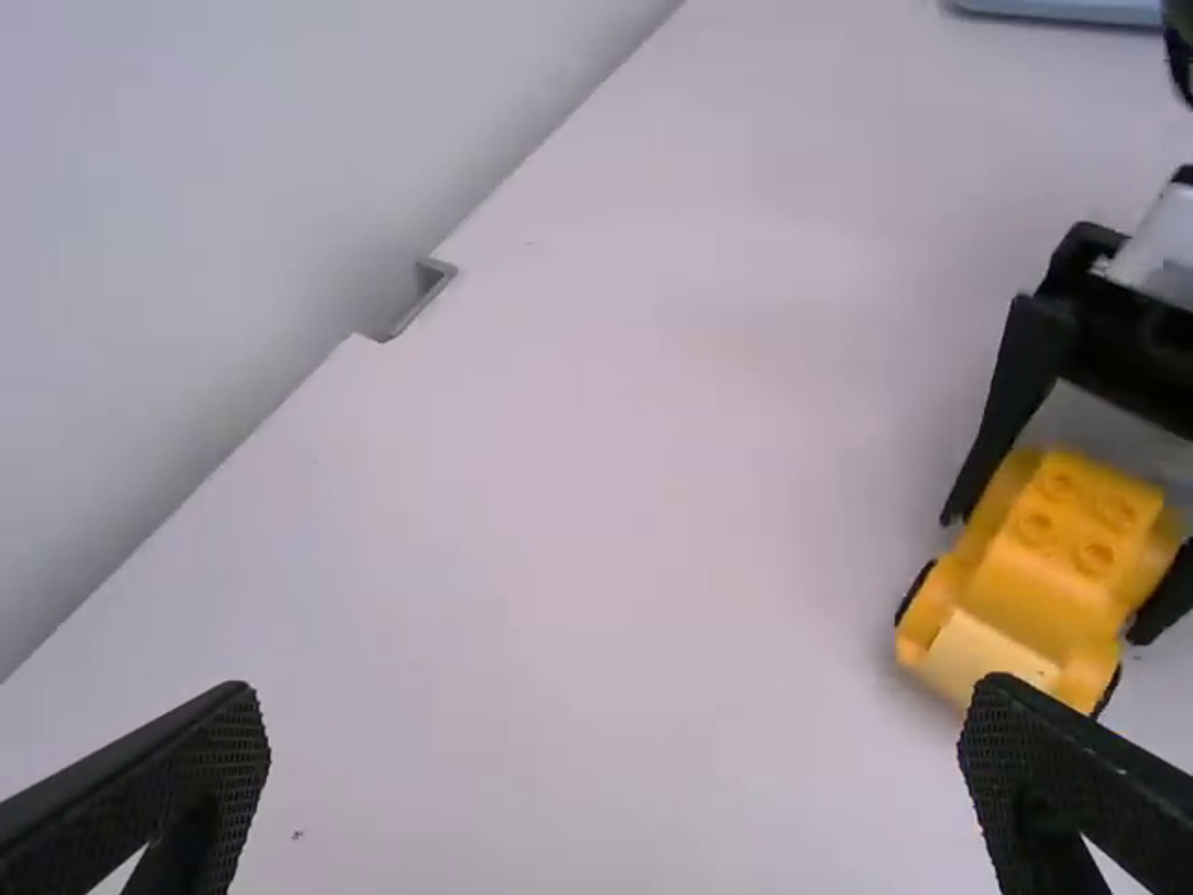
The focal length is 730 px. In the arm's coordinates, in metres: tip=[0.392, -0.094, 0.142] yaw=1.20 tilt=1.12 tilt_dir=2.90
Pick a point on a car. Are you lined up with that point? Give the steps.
Car: at (1044, 562)
Where the gripper would land if lowered straight down: (763, 884)
Error right in the picture: about 0.097 m
Error up in the picture: about 0.073 m
Picture right, in the arm's axes = (cos(yaw), sin(yaw)) = (cos(1.20), sin(1.20)) = (0.362, 0.932)
Picture up, in the arm's axes = (-sin(yaw), cos(yaw)) = (-0.932, 0.362)
Move = error right * picture right + error up * picture up = 0.097 * (0.362, 0.932) + 0.073 * (-0.932, 0.362) = (-0.033, 0.117) m
Goal = tip + move = (0.392, -0.094) + (-0.033, 0.117) = (0.359, 0.023) m
Distance to move = sqrt((-0.033)^2 + 0.117^2) = 0.122 m
Lined up (within 0.02 m)? 0.122 >= 0.02, so no
